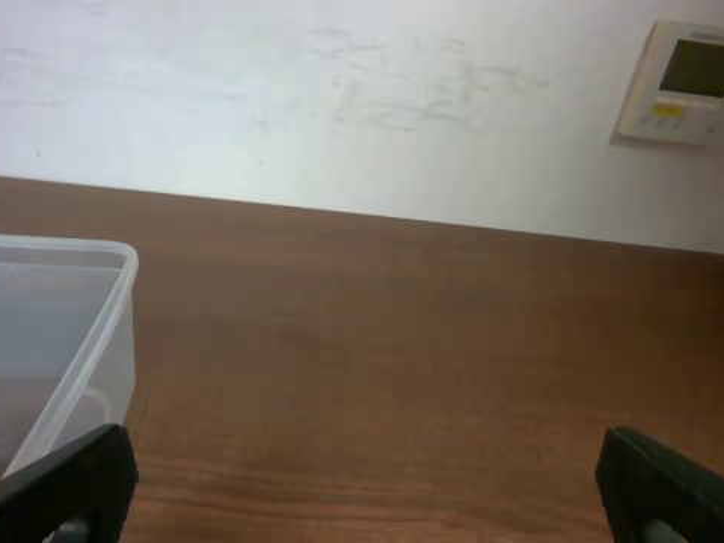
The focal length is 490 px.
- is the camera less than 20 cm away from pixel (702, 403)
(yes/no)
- no
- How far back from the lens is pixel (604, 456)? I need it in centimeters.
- about 9.4 cm
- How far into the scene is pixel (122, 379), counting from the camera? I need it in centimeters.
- about 28.6 cm
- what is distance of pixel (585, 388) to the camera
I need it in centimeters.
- about 38.6 cm
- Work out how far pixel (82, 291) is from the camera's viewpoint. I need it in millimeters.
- about 294 mm
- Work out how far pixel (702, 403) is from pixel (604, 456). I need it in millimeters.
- about 378 mm
